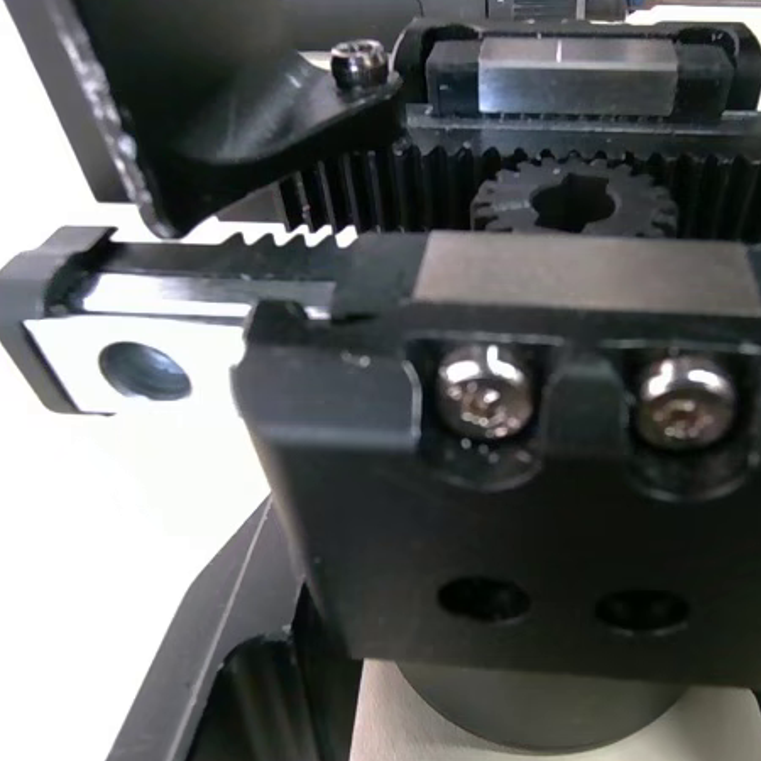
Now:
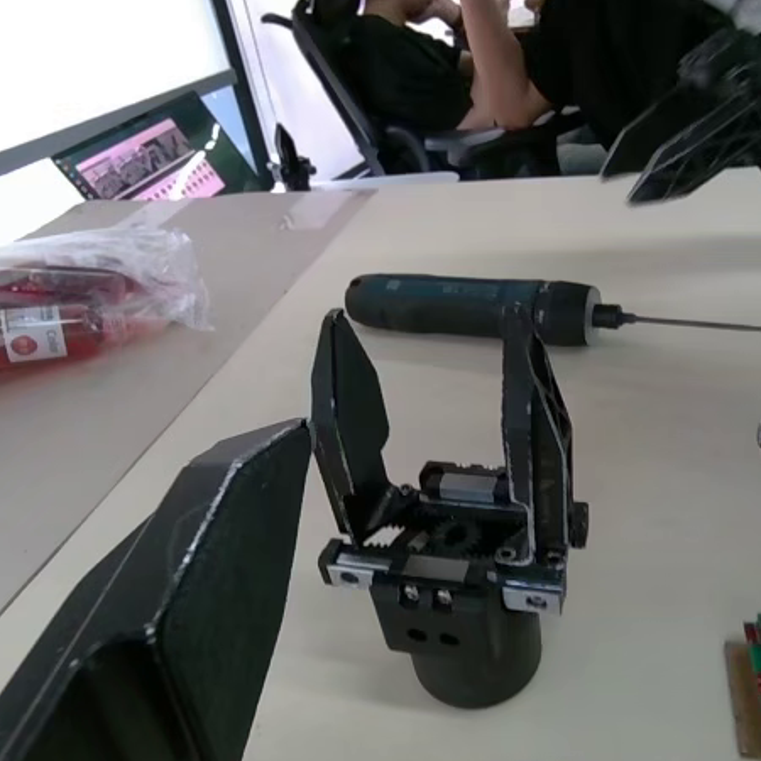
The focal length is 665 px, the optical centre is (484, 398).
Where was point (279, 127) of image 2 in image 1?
out of view
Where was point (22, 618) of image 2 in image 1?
out of view
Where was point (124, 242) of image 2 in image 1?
out of view
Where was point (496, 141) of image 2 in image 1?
out of view
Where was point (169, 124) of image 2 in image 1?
out of view
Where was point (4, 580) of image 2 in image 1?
out of view
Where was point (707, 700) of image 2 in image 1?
out of view
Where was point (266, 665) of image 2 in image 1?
on the gripper
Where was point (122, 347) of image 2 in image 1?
out of view
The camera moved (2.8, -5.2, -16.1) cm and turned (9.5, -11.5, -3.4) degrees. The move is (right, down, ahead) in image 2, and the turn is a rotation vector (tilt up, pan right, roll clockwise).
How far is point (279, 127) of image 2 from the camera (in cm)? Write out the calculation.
Same point in image 1: out of view, so can't triangulate
Depth ≈ 122.9 cm
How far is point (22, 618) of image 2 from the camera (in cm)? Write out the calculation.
Same point in image 1: out of view, so can't triangulate
Depth ≈ 28.0 cm
